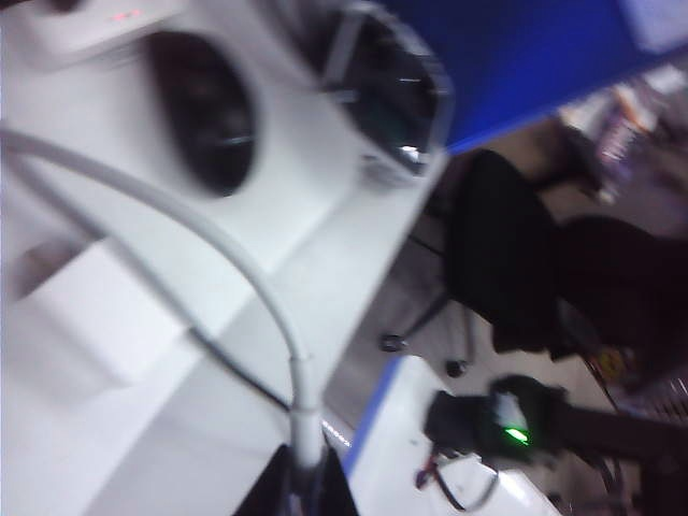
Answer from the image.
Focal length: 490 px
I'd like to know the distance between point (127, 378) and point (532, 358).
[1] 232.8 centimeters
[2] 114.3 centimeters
[1] 232.8 centimeters
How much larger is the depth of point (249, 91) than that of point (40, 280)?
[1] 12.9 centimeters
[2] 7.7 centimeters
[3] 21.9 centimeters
[2] 7.7 centimeters
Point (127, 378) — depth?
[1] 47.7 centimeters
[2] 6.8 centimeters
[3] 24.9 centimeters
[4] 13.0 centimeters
[3] 24.9 centimeters
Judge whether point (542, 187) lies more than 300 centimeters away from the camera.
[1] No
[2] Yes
[1] No
